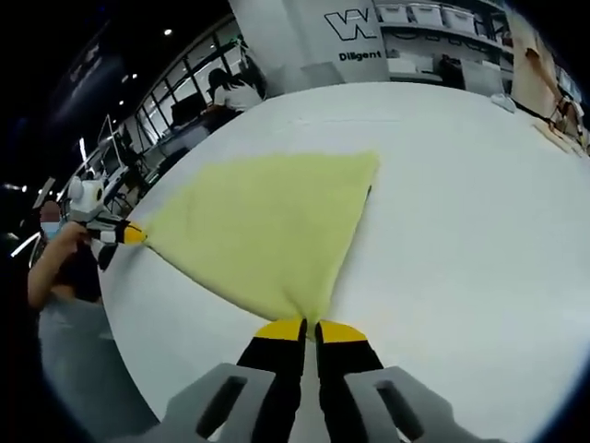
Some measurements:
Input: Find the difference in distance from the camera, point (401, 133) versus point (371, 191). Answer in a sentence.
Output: Point (401, 133) is 75 mm farther back.
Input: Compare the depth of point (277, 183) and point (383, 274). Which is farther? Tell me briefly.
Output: point (277, 183)
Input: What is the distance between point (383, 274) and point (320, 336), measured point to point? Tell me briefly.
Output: About 73 mm apart.
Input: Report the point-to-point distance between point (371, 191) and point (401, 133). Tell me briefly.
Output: Looks like 171 mm.
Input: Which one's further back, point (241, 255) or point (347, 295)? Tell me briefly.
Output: Point (241, 255), by depth.
